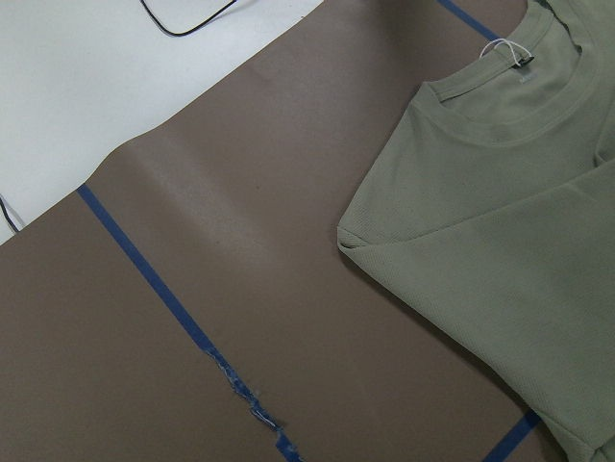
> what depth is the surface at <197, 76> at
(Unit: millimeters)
579 mm from the camera.
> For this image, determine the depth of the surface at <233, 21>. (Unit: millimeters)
Looks like 607 mm.
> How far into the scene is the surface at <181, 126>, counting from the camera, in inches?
Roughly 17.0 in from the viewpoint.
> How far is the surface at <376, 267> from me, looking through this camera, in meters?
About 0.373 m.
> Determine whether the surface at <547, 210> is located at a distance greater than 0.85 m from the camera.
no
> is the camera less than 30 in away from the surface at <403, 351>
yes
